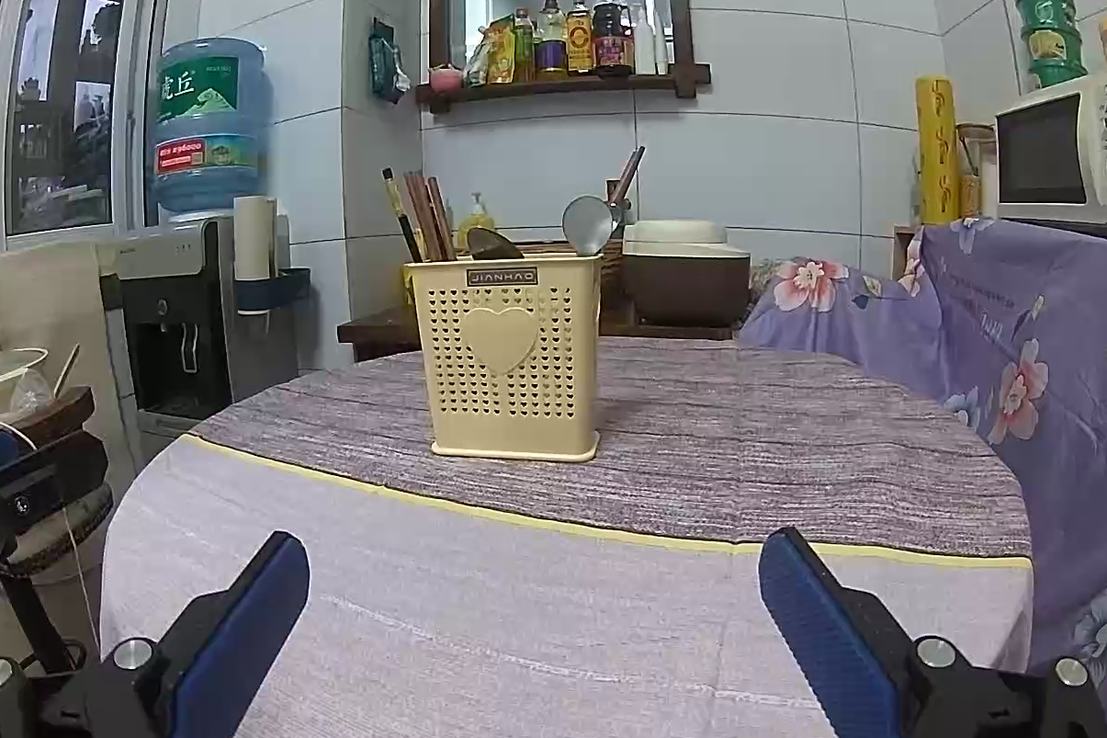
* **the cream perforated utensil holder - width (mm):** 132
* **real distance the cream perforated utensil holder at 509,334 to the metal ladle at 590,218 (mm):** 102
